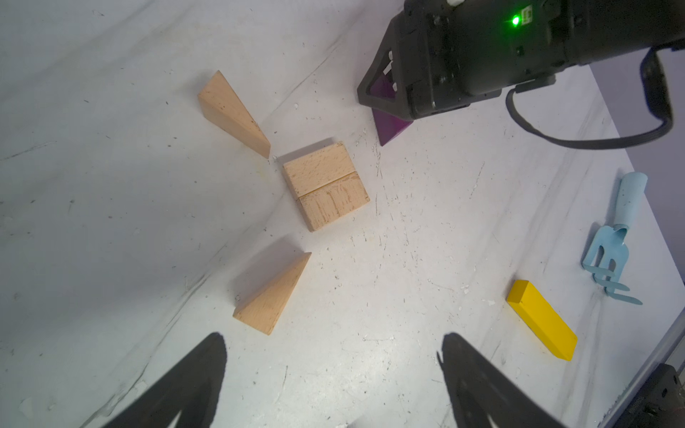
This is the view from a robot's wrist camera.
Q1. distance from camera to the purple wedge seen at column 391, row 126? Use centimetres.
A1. About 23.7 cm

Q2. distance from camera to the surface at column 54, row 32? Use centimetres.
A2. About 17.6 cm

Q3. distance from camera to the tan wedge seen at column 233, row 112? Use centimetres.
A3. About 17.8 cm

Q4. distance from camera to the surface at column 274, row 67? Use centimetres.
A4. About 22.7 cm

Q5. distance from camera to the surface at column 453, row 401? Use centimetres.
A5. About 9.1 cm

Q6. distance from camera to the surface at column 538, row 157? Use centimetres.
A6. About 33.1 cm

